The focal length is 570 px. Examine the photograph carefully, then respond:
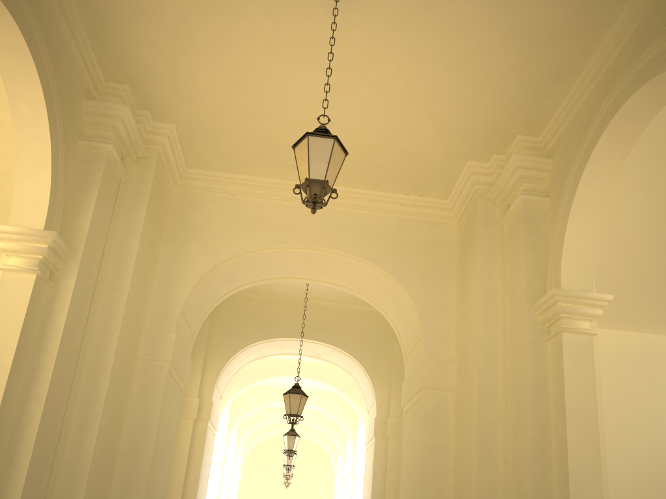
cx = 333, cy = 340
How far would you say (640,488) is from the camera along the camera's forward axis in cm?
1251

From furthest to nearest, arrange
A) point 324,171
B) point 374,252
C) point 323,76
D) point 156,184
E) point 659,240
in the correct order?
point 659,240 → point 374,252 → point 156,184 → point 323,76 → point 324,171

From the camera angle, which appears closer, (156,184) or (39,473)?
(39,473)

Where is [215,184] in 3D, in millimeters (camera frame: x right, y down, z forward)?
(-1804, -2391, 8752)

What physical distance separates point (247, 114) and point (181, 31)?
4.52 ft

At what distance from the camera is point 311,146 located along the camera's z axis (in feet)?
15.8

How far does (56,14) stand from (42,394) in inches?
156

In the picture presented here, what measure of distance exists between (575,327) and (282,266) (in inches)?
189

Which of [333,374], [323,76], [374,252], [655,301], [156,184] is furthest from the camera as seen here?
[333,374]

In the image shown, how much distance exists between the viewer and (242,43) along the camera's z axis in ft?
20.9

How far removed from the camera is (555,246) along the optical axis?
664cm

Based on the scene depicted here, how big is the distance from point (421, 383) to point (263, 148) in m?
4.04

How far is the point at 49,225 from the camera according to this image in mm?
6173

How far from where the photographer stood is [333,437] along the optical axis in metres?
25.2

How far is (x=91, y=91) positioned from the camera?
699 cm

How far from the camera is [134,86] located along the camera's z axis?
7.14 meters

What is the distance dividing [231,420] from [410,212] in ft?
46.6

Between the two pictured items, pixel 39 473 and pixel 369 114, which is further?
pixel 369 114

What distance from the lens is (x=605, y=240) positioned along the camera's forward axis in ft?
32.4

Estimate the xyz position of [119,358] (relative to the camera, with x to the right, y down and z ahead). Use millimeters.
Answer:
(-2664, 234, 7124)

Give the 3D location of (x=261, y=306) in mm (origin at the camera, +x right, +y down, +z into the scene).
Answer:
(-1655, -782, 13115)

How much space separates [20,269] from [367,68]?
4.41 metres

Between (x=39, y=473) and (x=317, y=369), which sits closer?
(x=39, y=473)
